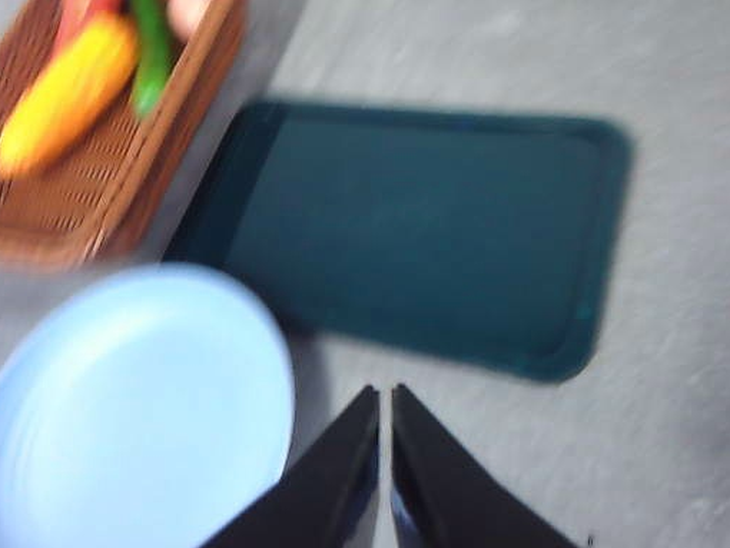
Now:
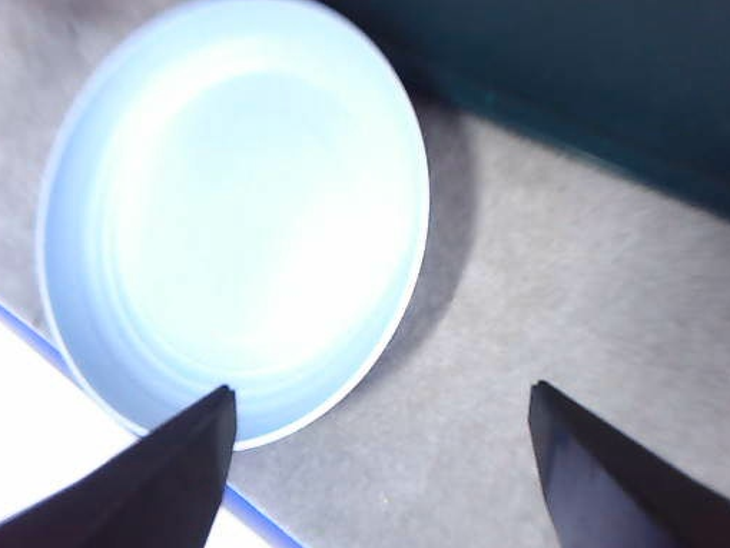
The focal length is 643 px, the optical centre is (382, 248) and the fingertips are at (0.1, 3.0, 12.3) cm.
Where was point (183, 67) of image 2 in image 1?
[92, 331]
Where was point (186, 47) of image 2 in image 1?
[96, 314]
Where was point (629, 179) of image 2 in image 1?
[430, 360]
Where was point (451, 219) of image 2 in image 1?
[311, 410]
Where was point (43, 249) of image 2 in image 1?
out of view
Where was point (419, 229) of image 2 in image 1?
[286, 422]
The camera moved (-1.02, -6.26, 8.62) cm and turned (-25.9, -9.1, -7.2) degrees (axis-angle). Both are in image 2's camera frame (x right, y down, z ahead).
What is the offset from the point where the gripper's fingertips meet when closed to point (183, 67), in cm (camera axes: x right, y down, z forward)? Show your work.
In image 1: (92, 331)
Lens distortion: small
Corrected for the turn = (92, 331) rotated by (25.9, 9.1, 7.2) degrees = (207, 4)
Shift in y = 4 - 67 = -63 px
Pixels from centre = 4 - 248 = -244 px
Depth = (focal length · move down - pixels from centre · move ahead) / shift = (643 · (-6.26) - (-244) · 8.62) / (-63) = (-4025.18 - (-2103.28)) / (-63) = -1921.9 / (-63) = 30.5 cm
Right of the camera = (x - centre x) · depth / focal length = (183 - 382) · 30.5 / 643 = -9.4 cm
Down from the camera = (y - centre y) · depth / focal length = (67 - 248) · 30.5 / 643 = -8.6 cm
Offset = (right, down, depth) - fingertips = (-9.4, -8.6, 30.5) - (0.1, 3.0, 12.3) = (-9.5, -11.6, 18.2) cm
Is that point where the fingertips would close? no
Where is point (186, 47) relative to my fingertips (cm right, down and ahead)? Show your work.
In image 1: (96, 314)
Lens distortion: small
Corrected for the turn = (96, 314) rotated by (25.9, 9.1, 7.2) degrees = (210, -13)
Shift in y = -13 - 47 = -60 px
Pixels from centre = -13 - 248 = -261 px
Depth = (focal length · move down - pixels from centre · move ahead) / shift = (643 · (-6.26) - (-261) · 8.62) / (-60) = (-4025.18 - (-2249.82)) / (-60) = -1775.36 / (-60) = 29.6 cm
Right of the camera = (x - centre x) · depth / focal length = (186 - 382) · 29.6 / 643 = -9.0 cm
Down from the camera = (y - centre y) · depth / focal length = (47 - 248) · 29.6 / 643 = -9.3 cm
Offset = (right, down, depth) - fingertips = (-9.0, -9.3, 29.6) - (0.1, 3.0, 12.3) = (-9.1, -12.3, 17.3) cm
Is that point where the fingertips would close? no
